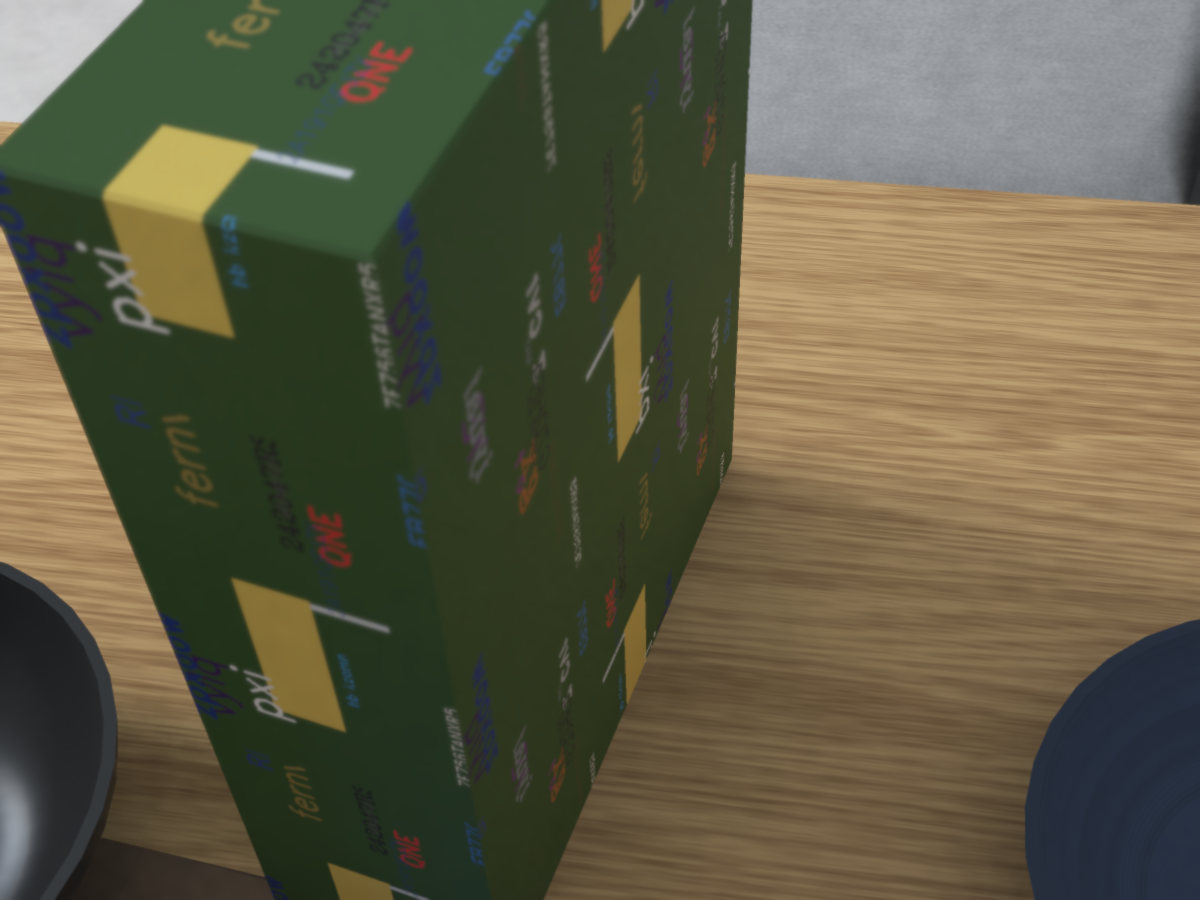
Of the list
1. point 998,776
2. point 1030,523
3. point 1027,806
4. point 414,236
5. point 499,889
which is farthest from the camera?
point 1030,523

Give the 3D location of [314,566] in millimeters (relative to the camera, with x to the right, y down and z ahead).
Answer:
(-46, 19, 259)

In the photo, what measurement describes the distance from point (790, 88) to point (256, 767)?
4.929 ft

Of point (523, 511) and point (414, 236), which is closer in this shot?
point (414, 236)

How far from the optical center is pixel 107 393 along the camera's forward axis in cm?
24.4

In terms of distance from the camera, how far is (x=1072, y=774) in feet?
1.223

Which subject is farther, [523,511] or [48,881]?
[48,881]

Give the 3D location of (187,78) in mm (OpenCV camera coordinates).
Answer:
(-58, -52, 226)

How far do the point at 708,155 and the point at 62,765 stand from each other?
21.4cm

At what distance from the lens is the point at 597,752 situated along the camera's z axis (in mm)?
393

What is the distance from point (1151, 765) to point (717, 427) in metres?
0.139

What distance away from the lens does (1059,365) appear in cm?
49.0

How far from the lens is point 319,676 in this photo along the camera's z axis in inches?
11.28

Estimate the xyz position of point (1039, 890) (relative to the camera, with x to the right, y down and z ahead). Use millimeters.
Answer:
(95, 95, 345)

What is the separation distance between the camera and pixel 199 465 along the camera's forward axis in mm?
250

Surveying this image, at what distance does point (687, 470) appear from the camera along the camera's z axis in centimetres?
41.1

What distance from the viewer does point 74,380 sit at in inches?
9.64

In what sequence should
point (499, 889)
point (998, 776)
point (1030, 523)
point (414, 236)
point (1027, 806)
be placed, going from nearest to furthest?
1. point (414, 236)
2. point (499, 889)
3. point (1027, 806)
4. point (998, 776)
5. point (1030, 523)

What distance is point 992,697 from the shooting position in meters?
0.412

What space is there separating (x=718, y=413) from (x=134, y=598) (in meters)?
0.169

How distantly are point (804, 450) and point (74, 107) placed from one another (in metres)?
0.285

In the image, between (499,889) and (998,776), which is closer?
(499,889)

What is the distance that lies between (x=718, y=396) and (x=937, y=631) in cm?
8.6
